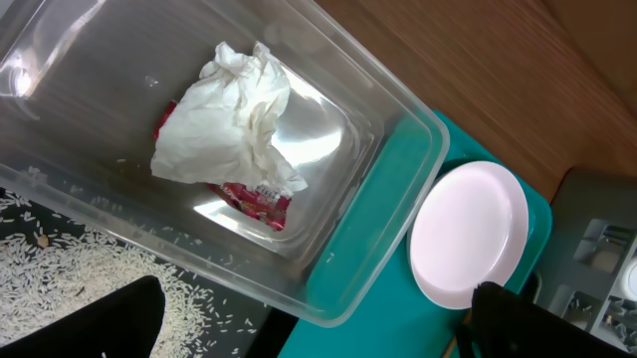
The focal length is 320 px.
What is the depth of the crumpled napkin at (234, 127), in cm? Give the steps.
Physical span ~ 10.4 cm
Edges: (227, 182), (244, 54)
Span in the image = sqrt((244 - 227)**2 + (182 - 54)**2) = 129 px
Depth = focal length * physical span / span in the image = 320 * 10.4 / 129 = 25.8 cm
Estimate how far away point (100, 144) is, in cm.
26.6
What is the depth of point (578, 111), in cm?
46.4
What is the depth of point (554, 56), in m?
0.432
